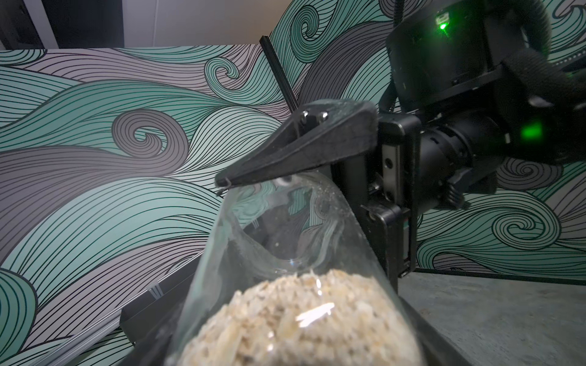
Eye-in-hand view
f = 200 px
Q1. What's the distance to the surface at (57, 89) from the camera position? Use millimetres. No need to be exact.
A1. Around 454 mm.

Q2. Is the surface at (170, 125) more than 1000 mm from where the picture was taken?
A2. No.

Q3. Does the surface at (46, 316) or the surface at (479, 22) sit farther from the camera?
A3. That would be the surface at (46, 316).

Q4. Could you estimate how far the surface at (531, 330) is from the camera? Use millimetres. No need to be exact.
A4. The depth is 401 mm.

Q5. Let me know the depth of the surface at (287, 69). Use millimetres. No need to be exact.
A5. Maybe 806 mm.

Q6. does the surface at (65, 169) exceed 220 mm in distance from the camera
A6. Yes.

